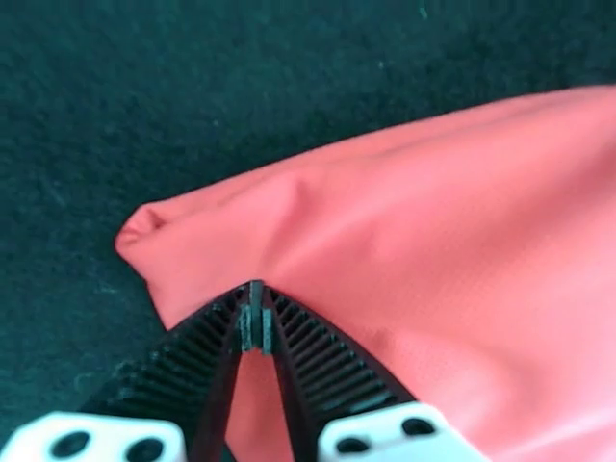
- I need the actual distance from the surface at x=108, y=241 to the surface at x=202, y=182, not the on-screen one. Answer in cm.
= 3.9
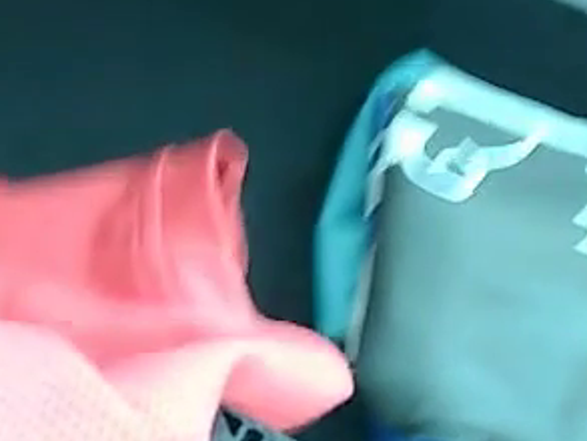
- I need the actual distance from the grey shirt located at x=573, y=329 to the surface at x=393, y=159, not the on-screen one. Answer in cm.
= 8.7
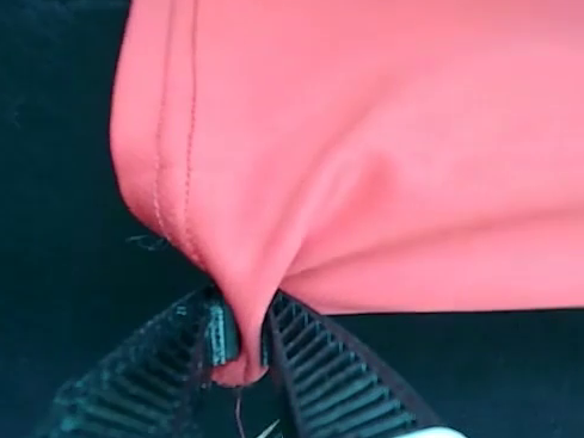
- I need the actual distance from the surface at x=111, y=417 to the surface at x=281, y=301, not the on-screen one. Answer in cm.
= 5.0
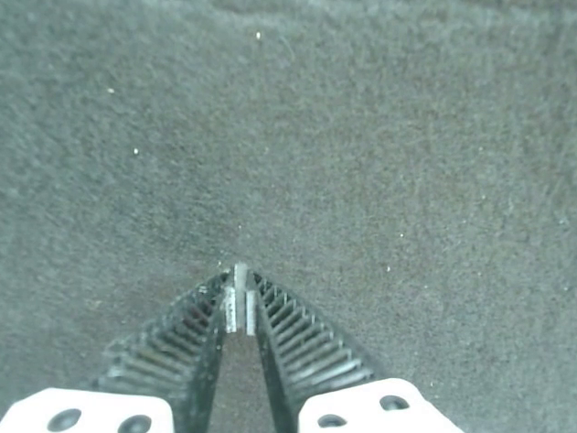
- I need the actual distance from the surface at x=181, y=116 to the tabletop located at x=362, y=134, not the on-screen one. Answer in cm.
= 6.4
